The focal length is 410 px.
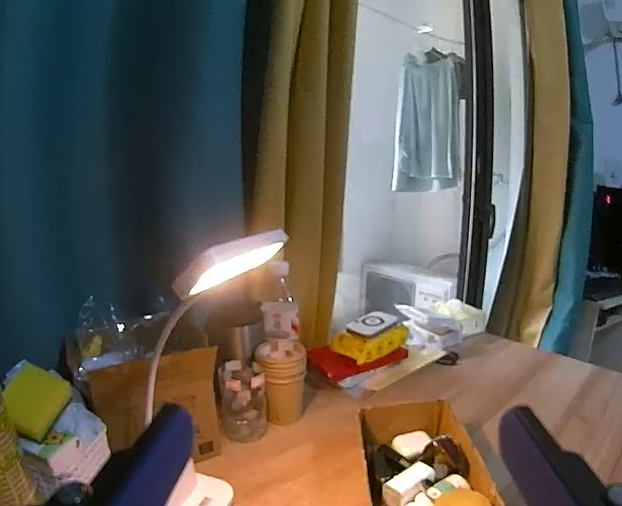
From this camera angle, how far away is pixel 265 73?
57.4 centimetres

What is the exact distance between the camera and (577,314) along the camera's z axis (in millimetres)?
1124

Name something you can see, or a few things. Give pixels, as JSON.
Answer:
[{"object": "glass jar", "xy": [243, 402]}]

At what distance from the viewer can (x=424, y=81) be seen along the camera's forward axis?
6.469 ft

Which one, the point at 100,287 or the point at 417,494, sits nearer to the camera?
the point at 417,494

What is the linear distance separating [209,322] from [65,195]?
0.28 metres

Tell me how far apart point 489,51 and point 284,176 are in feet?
3.59

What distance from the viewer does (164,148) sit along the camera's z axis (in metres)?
0.51

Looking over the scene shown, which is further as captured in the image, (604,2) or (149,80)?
(604,2)

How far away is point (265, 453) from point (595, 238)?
191.4cm

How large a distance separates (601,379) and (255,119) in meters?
0.79

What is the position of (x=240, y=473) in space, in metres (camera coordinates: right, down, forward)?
(-0.094, 0.275, 0.455)

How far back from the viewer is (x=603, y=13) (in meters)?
1.60

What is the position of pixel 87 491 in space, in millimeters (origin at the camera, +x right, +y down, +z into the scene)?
(-50, 49, 67)

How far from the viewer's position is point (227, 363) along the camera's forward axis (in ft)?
1.82

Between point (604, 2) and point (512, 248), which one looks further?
point (604, 2)

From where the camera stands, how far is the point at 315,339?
759 millimetres

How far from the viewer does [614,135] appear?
1.74m
